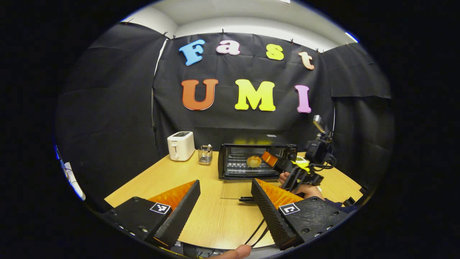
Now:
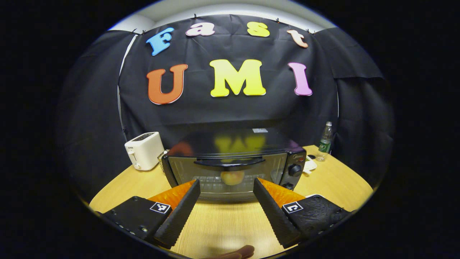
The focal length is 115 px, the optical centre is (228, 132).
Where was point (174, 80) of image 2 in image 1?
[207, 92]
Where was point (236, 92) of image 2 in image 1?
[254, 108]
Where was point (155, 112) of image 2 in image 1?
[187, 115]
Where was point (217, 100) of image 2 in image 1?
[239, 112]
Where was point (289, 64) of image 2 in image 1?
[295, 86]
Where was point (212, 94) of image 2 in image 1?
[235, 107]
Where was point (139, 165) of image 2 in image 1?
[178, 156]
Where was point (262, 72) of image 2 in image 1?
[274, 93]
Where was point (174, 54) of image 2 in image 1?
[206, 67]
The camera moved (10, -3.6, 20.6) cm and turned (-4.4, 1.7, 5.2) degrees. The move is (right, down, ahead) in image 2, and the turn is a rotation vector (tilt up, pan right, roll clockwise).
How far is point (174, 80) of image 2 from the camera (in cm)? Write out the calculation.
Match in image 1: (207, 92)
Lens distortion: too large to triangulate
Depth ≈ 55.2 cm
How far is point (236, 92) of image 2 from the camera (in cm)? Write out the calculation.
Match in image 1: (254, 108)
Lens distortion: too large to triangulate
Depth ≈ 59.4 cm
